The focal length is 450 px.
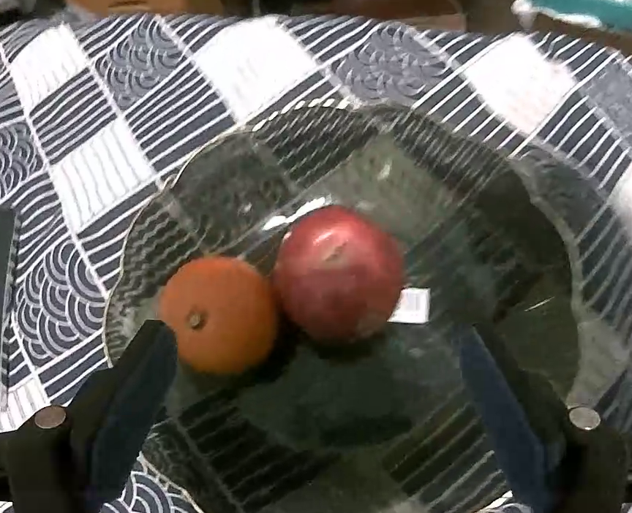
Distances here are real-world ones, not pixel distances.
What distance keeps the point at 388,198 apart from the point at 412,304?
0.070 meters

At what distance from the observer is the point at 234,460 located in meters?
0.224

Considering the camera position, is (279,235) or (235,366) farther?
(279,235)

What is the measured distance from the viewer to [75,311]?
0.860 feet

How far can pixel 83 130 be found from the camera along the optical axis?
1.027ft

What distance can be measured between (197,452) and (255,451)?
0.105 feet

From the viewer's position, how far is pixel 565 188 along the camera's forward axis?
25.5 centimetres

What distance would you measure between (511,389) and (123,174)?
28.9cm

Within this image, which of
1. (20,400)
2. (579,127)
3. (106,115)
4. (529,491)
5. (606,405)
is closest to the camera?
(529,491)

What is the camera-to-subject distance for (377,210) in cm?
28.0

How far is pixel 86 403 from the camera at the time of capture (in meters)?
0.077

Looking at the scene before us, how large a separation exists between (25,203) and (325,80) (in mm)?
249

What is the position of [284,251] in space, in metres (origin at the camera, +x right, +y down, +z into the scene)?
(-0.016, -0.003, 0.221)

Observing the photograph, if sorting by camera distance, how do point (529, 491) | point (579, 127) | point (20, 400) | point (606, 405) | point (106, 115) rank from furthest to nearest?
1. point (106, 115)
2. point (579, 127)
3. point (20, 400)
4. point (606, 405)
5. point (529, 491)

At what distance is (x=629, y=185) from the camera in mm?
264

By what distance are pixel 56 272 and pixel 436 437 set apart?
26.0 centimetres

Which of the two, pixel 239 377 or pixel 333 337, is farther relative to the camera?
pixel 239 377

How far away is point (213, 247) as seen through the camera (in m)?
0.282

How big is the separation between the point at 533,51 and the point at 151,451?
0.368 meters

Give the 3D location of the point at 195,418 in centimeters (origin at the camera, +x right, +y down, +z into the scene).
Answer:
(-6.7, 9.2, 23.4)

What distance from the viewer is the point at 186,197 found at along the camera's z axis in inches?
11.55

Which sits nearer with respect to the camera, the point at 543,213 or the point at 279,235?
the point at 543,213

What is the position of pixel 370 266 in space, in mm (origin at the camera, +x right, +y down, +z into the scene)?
(26, 5, 214)
